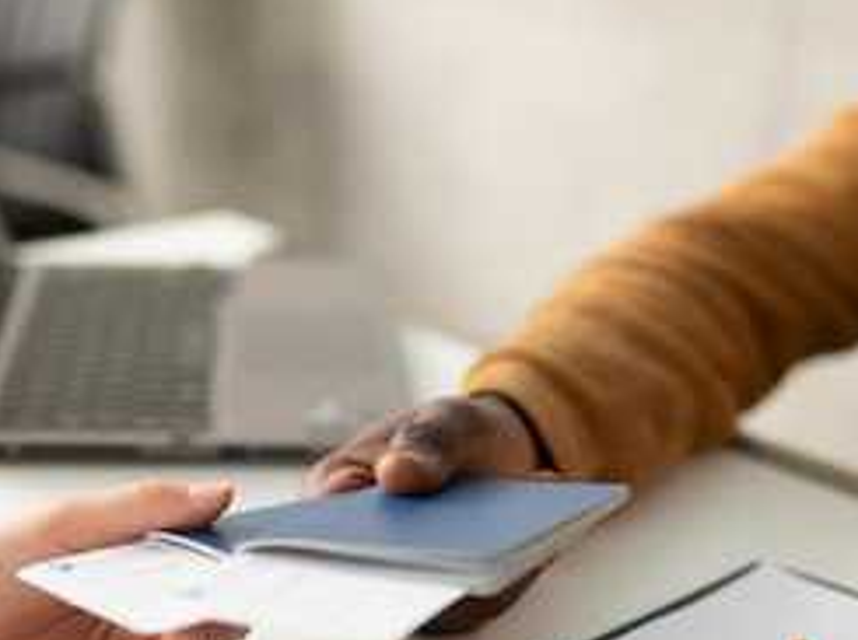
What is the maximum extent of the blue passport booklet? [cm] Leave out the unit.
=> 15.4
